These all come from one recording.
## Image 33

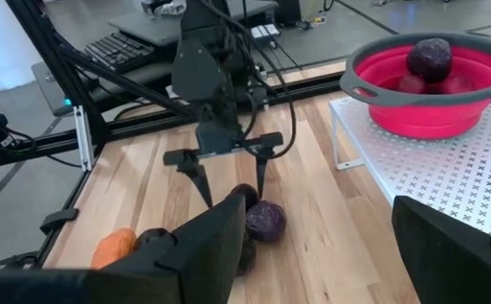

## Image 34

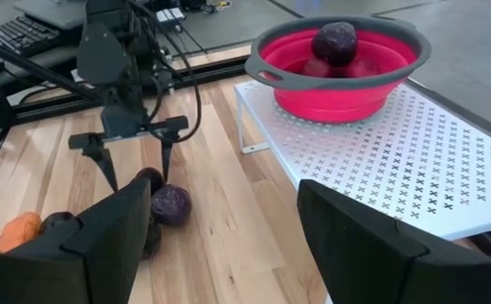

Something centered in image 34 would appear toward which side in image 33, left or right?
right
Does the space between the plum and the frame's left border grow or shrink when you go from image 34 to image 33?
grow
